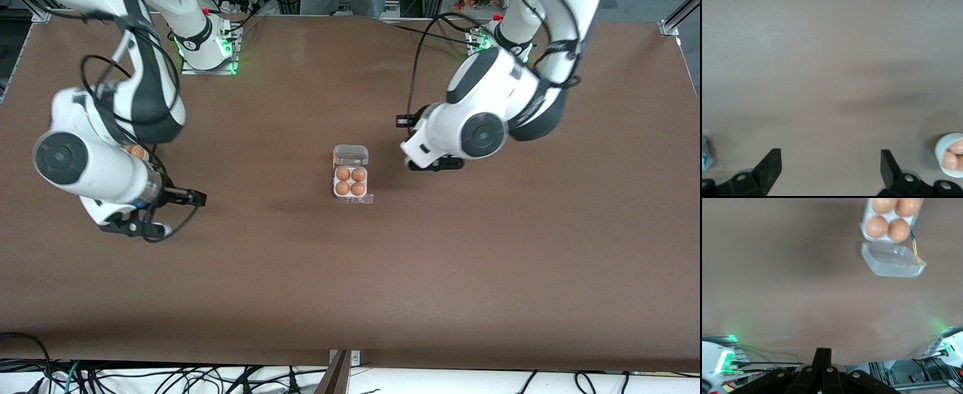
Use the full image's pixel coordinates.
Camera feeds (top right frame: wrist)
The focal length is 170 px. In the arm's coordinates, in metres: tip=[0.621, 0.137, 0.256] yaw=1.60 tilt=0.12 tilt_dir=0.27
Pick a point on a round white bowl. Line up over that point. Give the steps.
Round white bowl: at (942, 145)
Where the gripper would land: (835, 91)
Error right in the picture ≈ 0.273 m
Error up in the picture ≈ -0.143 m
Picture right, in the arm's axes = (cos(yaw), sin(yaw)) = (cos(1.60), sin(1.60)) = (-0.029, 1.000)
Picture up, in the arm's axes = (-sin(yaw), cos(yaw)) = (-1.000, -0.029)
Move = error right × picture right + error up × picture up = 0.273 × (-0.029, 1.000) + (-0.143) × (-1.000, -0.029) = (0.135, 0.277) m
New position = tip + move = (0.621, 0.137) + (0.135, 0.277) = (0.756, 0.414) m
Length of the move = √(0.135² + 0.277²) = 0.308 m
Lined up to begin with (within 0.02 m)? 0.308 ≥ 0.02, so no
